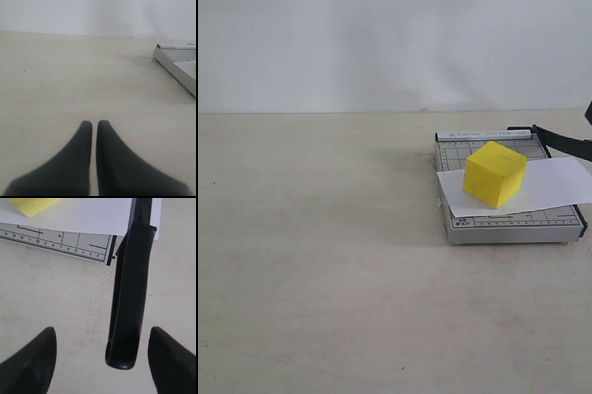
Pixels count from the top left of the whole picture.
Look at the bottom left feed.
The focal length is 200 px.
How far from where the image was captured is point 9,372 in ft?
0.240

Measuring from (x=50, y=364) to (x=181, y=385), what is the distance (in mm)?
63

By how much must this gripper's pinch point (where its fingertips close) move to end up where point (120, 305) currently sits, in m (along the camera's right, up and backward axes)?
(0.012, 0.021, -0.010)

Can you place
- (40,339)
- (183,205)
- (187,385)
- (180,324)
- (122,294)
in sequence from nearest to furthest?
(187,385) < (40,339) < (122,294) < (183,205) < (180,324)

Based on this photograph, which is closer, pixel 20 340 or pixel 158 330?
pixel 158 330

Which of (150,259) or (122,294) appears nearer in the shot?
(122,294)

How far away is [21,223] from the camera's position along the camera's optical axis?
25.6cm

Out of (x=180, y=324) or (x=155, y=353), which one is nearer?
(x=155, y=353)

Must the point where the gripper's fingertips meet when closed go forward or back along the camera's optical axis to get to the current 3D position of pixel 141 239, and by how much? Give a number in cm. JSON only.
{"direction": "forward", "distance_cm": 2.3}

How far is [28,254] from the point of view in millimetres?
301

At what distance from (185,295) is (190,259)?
0.187 ft

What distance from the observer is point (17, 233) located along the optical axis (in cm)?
25.9

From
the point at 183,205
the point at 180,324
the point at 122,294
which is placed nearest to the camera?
the point at 122,294

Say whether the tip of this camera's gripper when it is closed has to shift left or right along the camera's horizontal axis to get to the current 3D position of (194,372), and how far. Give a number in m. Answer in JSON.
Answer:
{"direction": "right", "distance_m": 0.031}

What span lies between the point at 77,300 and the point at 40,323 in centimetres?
6.7

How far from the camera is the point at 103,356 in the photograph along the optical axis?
33.2 centimetres

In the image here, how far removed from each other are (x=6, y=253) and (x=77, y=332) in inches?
6.26

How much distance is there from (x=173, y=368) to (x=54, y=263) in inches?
9.92

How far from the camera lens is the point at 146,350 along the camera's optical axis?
0.333 metres

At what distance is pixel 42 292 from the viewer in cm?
31.1

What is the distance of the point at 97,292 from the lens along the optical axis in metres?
0.314

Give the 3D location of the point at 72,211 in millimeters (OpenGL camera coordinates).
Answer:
(-33, 109, -256)

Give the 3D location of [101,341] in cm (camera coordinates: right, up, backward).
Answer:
(0.5, -7.3, -32.8)

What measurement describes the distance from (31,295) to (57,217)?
0.407ft

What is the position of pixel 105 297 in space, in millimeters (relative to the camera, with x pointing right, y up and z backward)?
(11, -3, -316)

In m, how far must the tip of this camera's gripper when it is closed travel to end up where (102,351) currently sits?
0.219

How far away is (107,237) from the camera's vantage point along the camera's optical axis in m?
0.264
